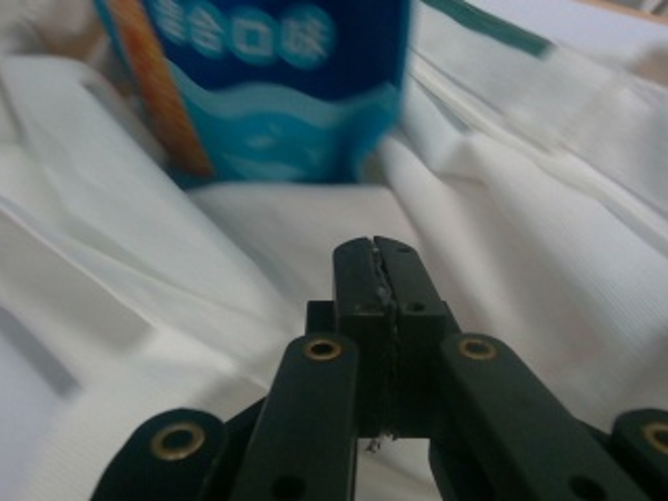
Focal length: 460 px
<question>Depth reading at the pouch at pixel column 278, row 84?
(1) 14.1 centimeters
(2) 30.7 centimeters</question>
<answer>(1)</answer>
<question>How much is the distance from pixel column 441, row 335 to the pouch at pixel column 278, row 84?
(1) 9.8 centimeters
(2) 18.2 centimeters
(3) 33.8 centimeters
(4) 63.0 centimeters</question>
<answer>(1)</answer>
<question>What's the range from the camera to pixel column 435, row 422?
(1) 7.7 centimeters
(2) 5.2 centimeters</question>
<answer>(1)</answer>
